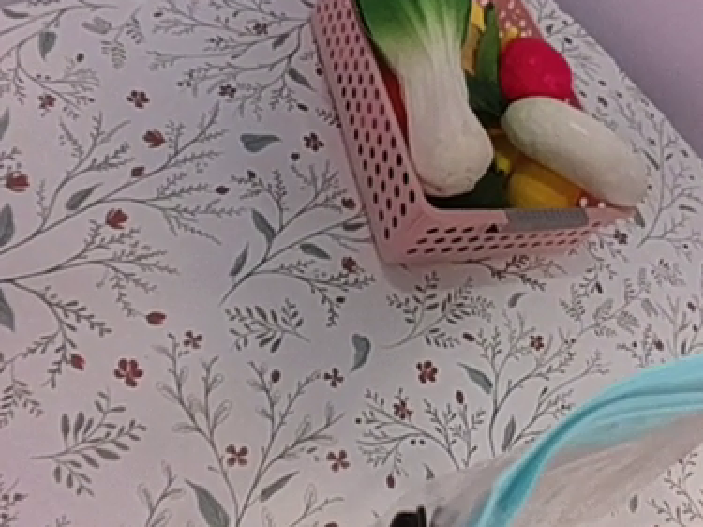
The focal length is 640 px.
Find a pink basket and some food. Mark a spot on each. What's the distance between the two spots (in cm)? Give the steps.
Pink basket: pixel (413, 229), depth ≈ 42.2 cm
Food: pixel (550, 130), depth ≈ 48.0 cm
Gap across the image ≈ 12.7 cm
Depth gap = 48.0 - 42.2 = 5.8 cm
Distance = sqrt(gap across the image^2 + depth gap^2) = sqrt(12.7^2 + 5.8^2) = 14.0 cm
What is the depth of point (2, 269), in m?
0.33
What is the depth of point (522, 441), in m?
0.43
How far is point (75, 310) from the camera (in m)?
0.34
